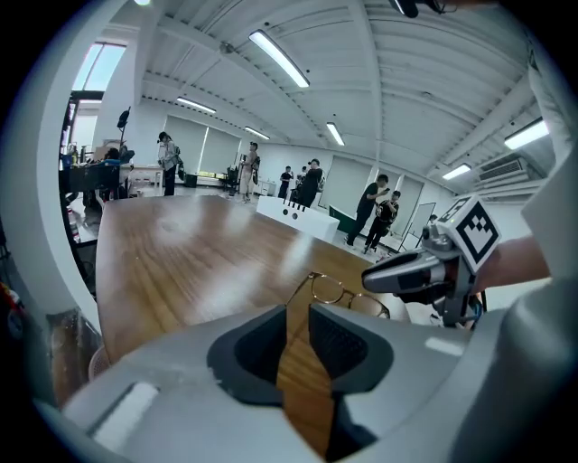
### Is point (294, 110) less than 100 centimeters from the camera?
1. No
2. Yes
1

